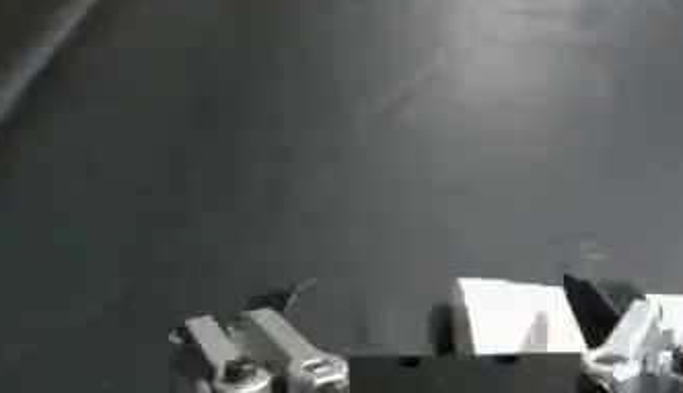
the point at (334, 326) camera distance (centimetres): 24
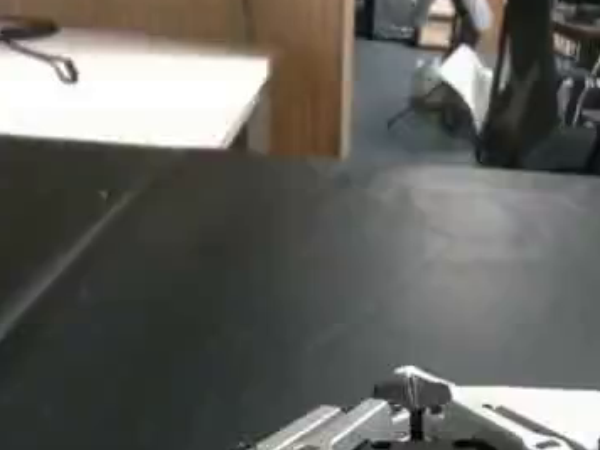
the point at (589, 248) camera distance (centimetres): 38
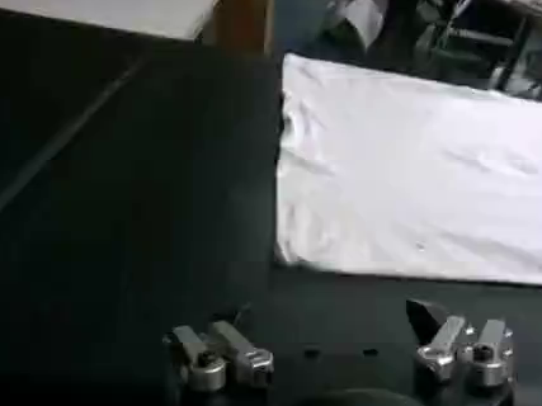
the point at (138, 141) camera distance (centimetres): 49
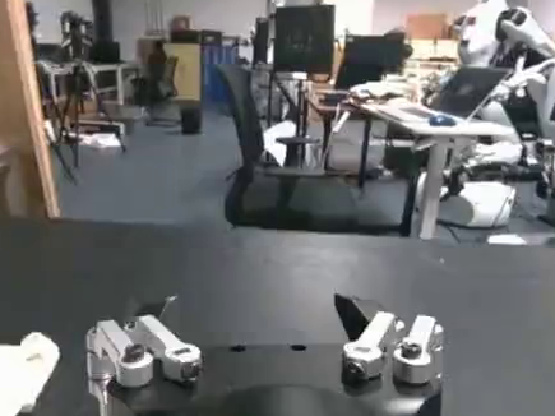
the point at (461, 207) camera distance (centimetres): 261
